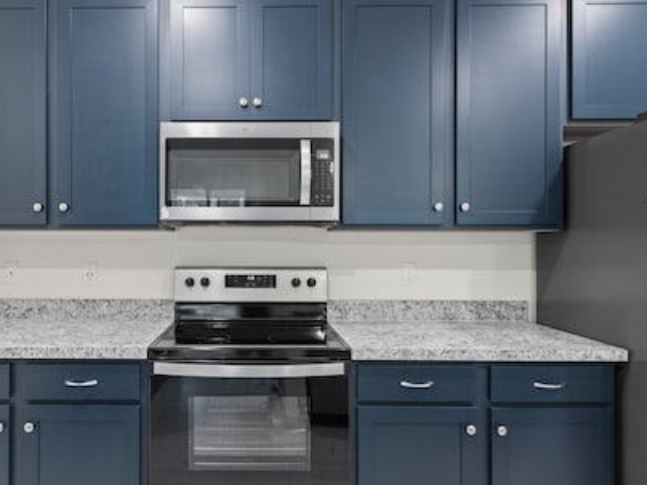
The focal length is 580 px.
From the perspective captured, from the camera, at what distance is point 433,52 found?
8.70 feet

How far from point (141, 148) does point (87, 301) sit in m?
0.87

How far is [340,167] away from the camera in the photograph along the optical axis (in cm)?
260

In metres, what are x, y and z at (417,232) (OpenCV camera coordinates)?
(0.47, -0.05, 3.01)

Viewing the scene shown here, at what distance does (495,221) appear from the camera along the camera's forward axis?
8.78 ft

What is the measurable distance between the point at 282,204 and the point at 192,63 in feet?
2.47

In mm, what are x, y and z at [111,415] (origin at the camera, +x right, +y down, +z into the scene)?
(-815, 666, 2132)

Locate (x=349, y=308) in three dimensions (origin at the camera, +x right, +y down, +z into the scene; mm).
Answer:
(127, 332, 2943)

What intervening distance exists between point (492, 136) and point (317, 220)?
2.83 ft

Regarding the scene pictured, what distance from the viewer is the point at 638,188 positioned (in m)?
2.21

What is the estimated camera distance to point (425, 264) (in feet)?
9.88

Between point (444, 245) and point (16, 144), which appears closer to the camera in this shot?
point (16, 144)

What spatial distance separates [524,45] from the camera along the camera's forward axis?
268 cm

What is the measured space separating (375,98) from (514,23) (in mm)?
690

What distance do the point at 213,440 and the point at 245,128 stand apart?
1308mm

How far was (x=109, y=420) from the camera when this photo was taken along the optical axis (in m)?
2.13

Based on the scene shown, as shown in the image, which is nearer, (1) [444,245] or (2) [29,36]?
(2) [29,36]

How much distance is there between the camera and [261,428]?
2194 millimetres

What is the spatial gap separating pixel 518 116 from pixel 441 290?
35.8 inches

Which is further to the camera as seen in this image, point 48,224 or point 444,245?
point 444,245

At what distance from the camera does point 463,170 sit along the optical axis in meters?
2.65
